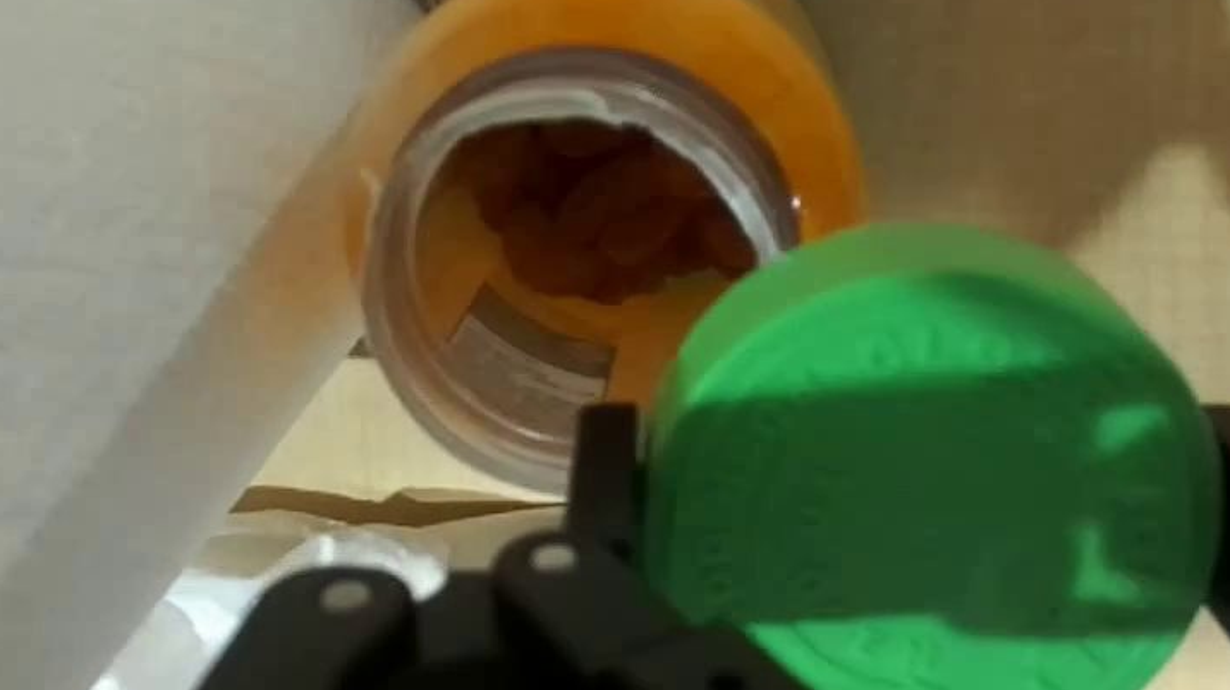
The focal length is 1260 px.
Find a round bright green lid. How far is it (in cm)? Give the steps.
Pixel: (931, 455)
Opposite edges: (702, 323), (1178, 639)
Apparent span = √((1178 − 702)² + (639 − 323)²) = 571 px
Real span ≈ 6.8 cm
Distance from the camera = focal length × real span / apparent span = 1260 × 6.8 / 571 = 15.0 cm
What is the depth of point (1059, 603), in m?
0.150
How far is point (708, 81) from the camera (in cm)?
19.1
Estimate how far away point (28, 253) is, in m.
0.149
